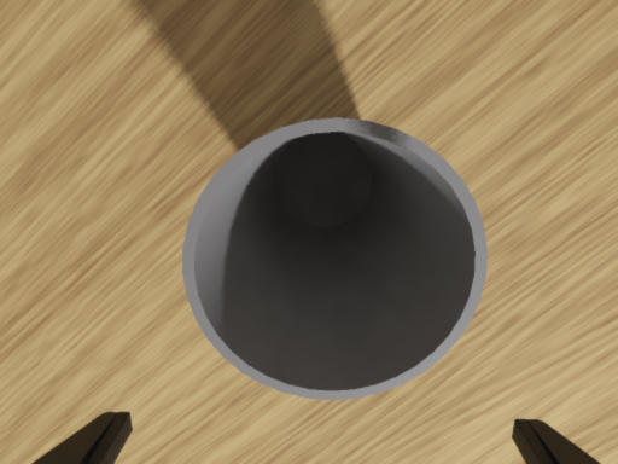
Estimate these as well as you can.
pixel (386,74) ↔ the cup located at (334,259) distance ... 8.8 centimetres
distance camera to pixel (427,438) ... 27.4 centimetres
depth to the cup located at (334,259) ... 19.5 centimetres
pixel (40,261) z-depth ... 23.7 centimetres
